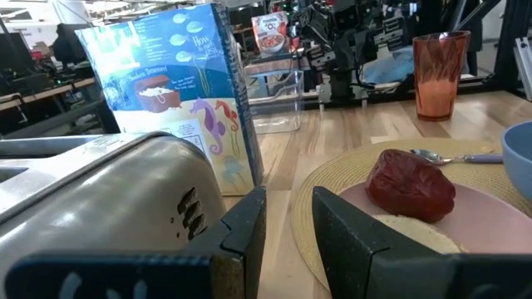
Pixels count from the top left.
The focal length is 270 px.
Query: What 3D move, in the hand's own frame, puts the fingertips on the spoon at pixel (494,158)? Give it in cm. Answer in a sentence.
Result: Move 31.4 centimetres to the right, 8.5 centimetres down and 26.2 centimetres forward.
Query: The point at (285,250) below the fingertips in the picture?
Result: Yes.
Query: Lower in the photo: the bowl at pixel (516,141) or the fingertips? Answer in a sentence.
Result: The fingertips are lower in the photo.
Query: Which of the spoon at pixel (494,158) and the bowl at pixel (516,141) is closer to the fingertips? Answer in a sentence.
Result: The fingertips lie closer to one of the bowl at pixel (516,141) and the spoon at pixel (494,158): the bowl.
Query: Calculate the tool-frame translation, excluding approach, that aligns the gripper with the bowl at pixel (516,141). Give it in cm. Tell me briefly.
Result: It's 28.7 centimetres to the right and 4.3 centimetres down.
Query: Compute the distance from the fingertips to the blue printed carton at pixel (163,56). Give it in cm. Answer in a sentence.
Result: The separation between the fingertips and the blue printed carton at pixel (163,56) measures 30.9 centimetres.
